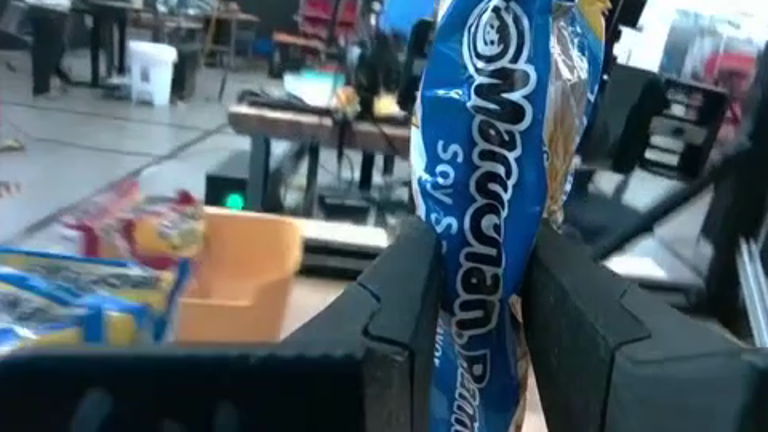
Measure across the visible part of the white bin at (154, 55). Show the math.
Actual size ≈ 40.8 cm
Opposite edges: (130, 74), (172, 74)
Size in the image = 172 - 130 = 42 px
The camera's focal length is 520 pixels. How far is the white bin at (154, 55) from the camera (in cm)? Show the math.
Distance = focal length × actual size / size in the image = 520 × 40.8 / 42 = 505.1 cm
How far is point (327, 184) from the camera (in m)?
2.888
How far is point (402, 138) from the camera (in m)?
1.578
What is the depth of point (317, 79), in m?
2.115
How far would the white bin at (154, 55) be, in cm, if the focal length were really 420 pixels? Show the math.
Distance = focal length × actual size / size in the image = 420 × 40.8 / 42 = 408.0 cm
